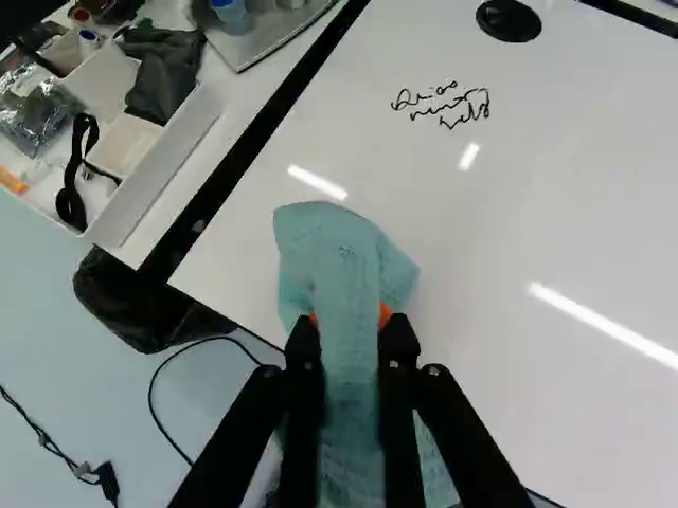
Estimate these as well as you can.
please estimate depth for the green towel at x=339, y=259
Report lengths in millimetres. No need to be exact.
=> 135 mm
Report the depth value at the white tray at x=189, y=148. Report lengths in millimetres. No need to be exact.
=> 342 mm
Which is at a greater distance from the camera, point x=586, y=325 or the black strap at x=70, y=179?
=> The black strap at x=70, y=179
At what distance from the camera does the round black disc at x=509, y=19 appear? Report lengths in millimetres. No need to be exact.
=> 331 mm
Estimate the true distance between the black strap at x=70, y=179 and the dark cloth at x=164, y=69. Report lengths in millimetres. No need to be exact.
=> 194 mm
